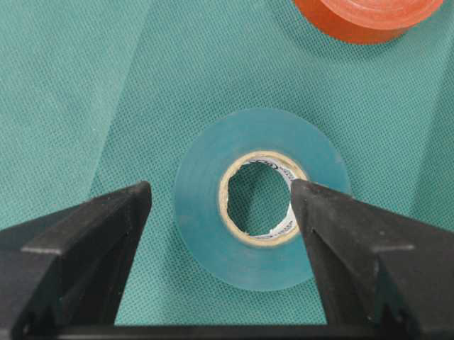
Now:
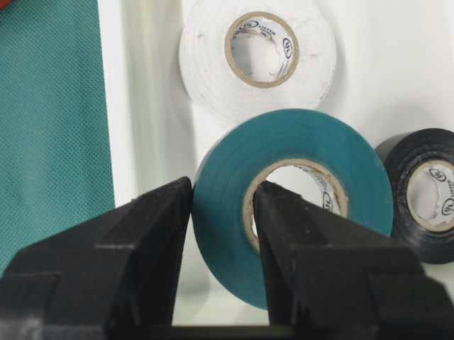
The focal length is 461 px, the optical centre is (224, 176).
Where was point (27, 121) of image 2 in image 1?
[370, 154]
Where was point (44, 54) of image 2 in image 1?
[405, 96]
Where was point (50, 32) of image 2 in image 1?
[417, 77]
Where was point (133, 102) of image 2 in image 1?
out of view
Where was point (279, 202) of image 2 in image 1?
on the gripper
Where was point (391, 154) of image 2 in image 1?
out of view
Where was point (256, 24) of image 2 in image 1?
out of view
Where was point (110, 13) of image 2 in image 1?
out of view
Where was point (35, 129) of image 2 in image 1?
[375, 164]
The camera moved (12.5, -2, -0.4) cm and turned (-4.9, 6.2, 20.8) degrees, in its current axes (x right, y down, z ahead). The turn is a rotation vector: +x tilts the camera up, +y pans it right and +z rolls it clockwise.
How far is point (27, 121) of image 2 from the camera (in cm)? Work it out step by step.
Match in image 1: (370, 154)
Lens distortion: small
Without the rotation = (370, 154) rotated by (4.9, -6.2, -20.8) degrees = (295, 75)
Parallax in x = 295 - 27 = 268 px
Pixels from centre = 295 - 224 = 71 px
Depth = (focal length * move right - pixels from centre * move ahead) / parallax = (461 * 12.5 - 71 * (-0.4)) / 268 = (5762.5 - (-28.4)) / 268 = 5790.9 / 268 = 21.6 cm
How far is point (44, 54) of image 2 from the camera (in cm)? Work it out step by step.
Match in image 1: (405, 96)
Lens distortion: small
Without the rotation = (405, 96) rotated by (4.9, -6.2, -20.8) degrees = (308, 8)
Parallax in x = 308 - 44 = 264 px
Pixels from centre = 308 - 224 = 84 px
Depth = (focal length * move right - pixels from centre * move ahead) / parallax = (461 * 12.5 - 84 * (-0.4)) / 264 = (5762.5 - (-33.6)) / 264 = 5796.1 / 264 = 22.0 cm
